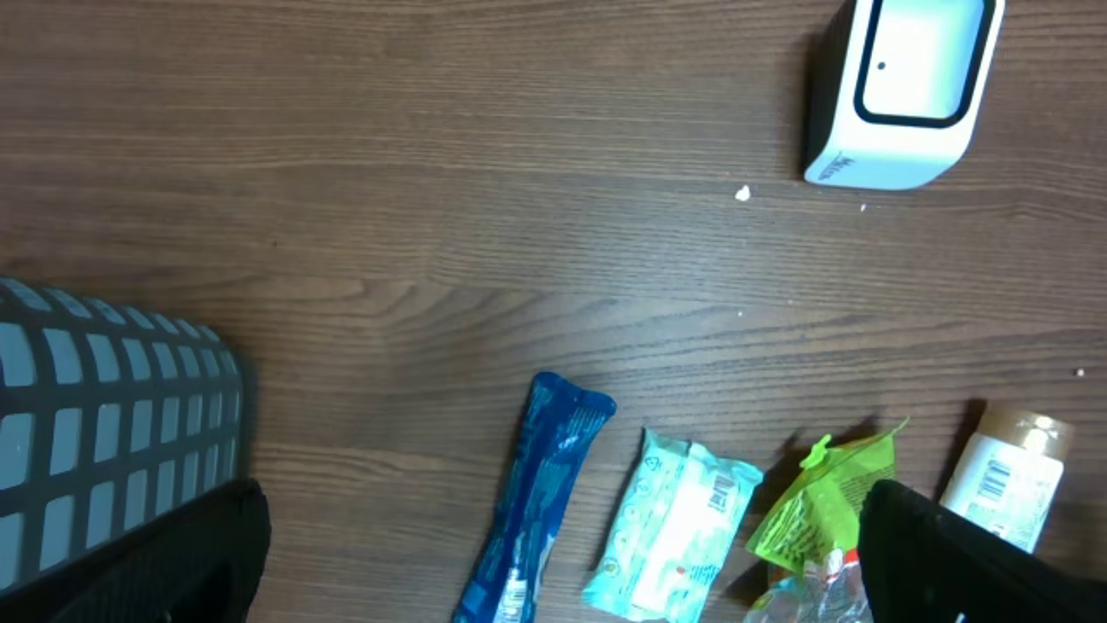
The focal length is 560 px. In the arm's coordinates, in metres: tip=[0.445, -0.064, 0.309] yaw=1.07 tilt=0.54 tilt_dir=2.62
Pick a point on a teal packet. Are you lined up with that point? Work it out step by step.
Teal packet: at (689, 490)
Where the gripper would land: (548, 399)
Gap right in the picture ≈ 0.094 m
Gap up in the picture ≈ -0.058 m
Picture right, in the arm's axes = (cos(yaw), sin(yaw)) = (cos(1.07), sin(1.07)) = (0.480, 0.877)
Picture up, in the arm's axes = (-sin(yaw), cos(yaw)) = (-0.877, 0.480)
Move = gap right * picture right + gap up * picture up = 0.094 * (0.480, 0.877) + (-0.058) * (-0.877, 0.480) = (0.096, 0.055) m
Target = tip + move = (0.445, -0.064) + (0.096, 0.055) = (0.541, -0.009) m
Distance to move = sqrt(0.096^2 + 0.055^2) = 0.111 m
Lined up (within 0.02 m)? 0.111 >= 0.02, so no
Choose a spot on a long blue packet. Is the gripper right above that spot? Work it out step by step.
Long blue packet: at (571, 412)
Where the gripper would land: (548, 399)
Gap right in the picture ≈ 0.015 m
Gap up in the picture ≈ -0.007 m
Picture right, in the arm's axes = (cos(yaw), sin(yaw)) = (cos(1.07), sin(1.07)) = (0.480, 0.877)
Picture up, in the arm's axes = (-sin(yaw), cos(yaw)) = (-0.877, 0.480)
Move = gap right * picture right + gap up * picture up = 0.015 * (0.480, 0.877) + (-0.007) * (-0.877, 0.480) = (0.013, 0.010) m
Target = tip + move = (0.445, -0.064) + (0.013, 0.010) = (0.458, -0.054) m
Distance to move = sqrt(0.013^2 + 0.010^2) = 0.016 m
Lined up (within 0.02 m)? 0.016 < 0.02, so yes
